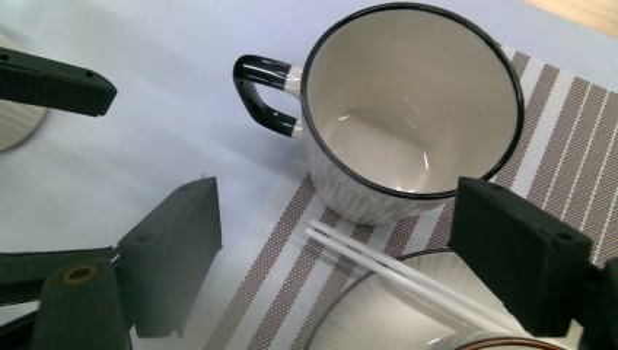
Which sits in front relative to the camera, the mug located at 407,110 or pixel 203,25? Answer: The mug located at 407,110.
Which sits in front relative to the camera, pixel 452,78 or pixel 172,145? Answer: Pixel 452,78.
Which sits in front relative to the camera, pixel 56,29 or pixel 35,289? Answer: Pixel 35,289.
Find the depth of pixel 184,222. In cm, please. Answer: 6.9 cm.
